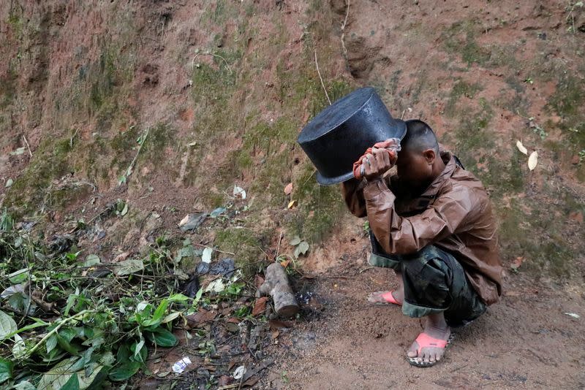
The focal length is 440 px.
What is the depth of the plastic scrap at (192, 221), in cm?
410.2
